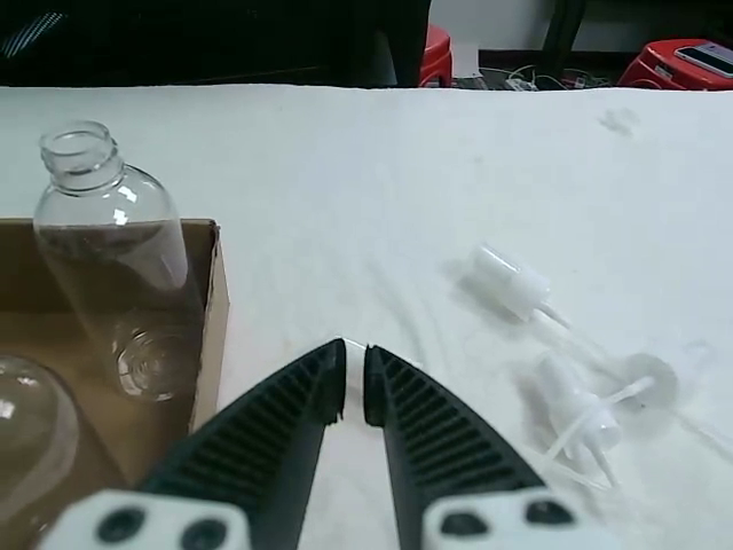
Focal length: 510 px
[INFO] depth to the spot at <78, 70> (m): 0.518
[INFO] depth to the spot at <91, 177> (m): 0.143
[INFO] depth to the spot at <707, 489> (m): 0.201
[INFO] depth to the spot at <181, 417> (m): 0.207
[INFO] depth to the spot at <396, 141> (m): 0.357
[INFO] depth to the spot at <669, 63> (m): 1.231
